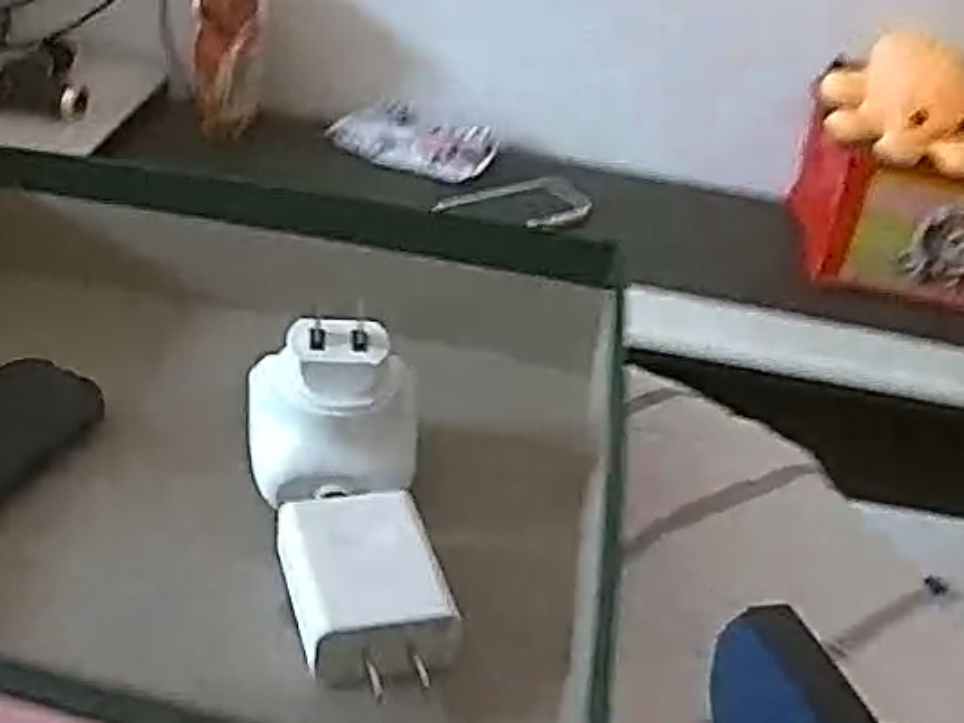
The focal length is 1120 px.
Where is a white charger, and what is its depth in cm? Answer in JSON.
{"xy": [377, 615], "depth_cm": 28.4}
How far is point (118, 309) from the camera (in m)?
0.43
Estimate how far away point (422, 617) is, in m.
0.28
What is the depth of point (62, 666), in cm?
28.9
